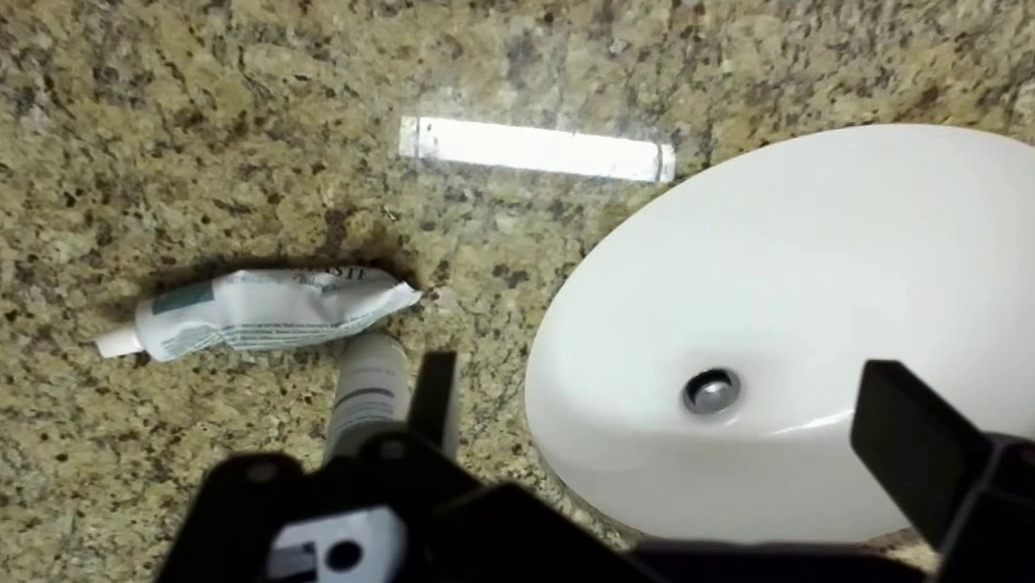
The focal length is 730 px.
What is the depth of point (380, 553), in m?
0.114
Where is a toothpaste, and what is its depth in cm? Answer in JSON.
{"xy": [264, 309], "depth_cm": 38.4}
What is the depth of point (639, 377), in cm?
46.3
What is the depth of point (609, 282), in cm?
42.4
